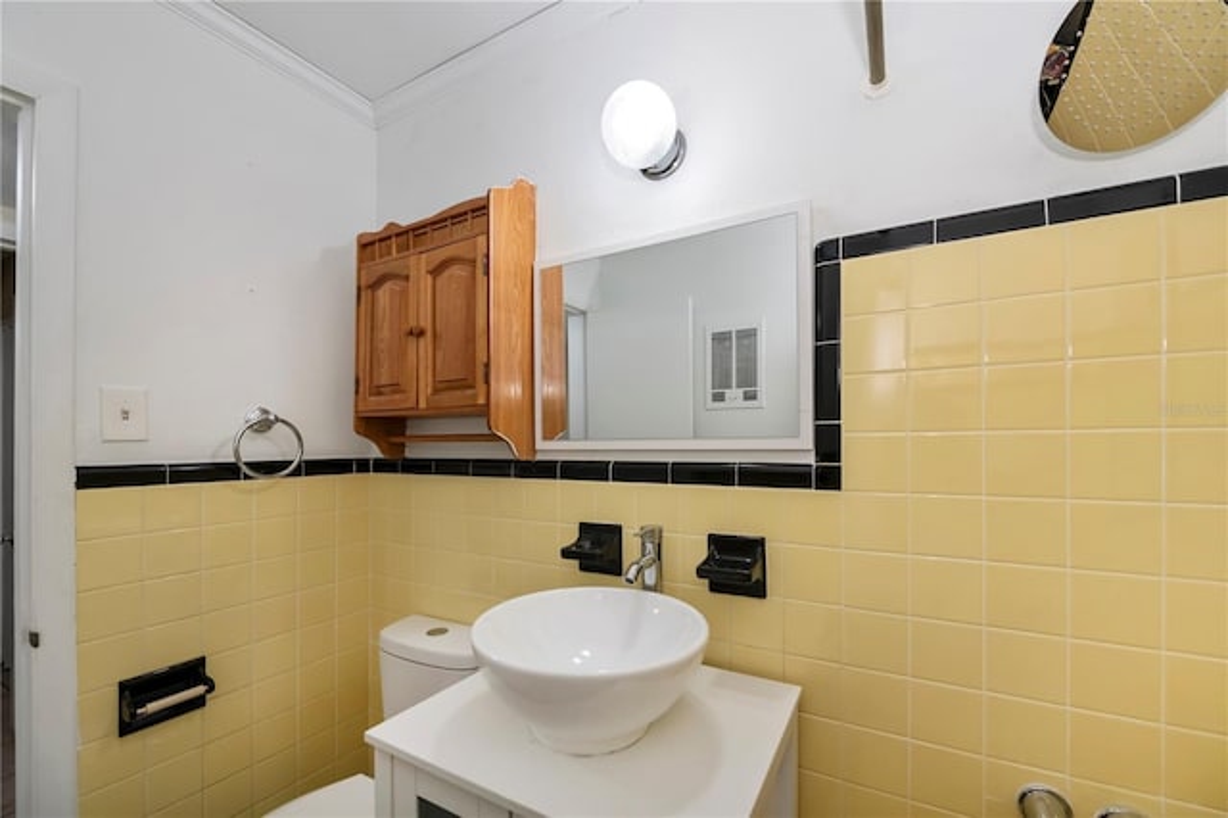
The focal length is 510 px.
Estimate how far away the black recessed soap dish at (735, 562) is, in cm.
106.2
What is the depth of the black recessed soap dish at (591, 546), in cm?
123.4
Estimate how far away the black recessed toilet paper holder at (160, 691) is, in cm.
119.2
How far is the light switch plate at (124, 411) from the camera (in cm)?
116.6
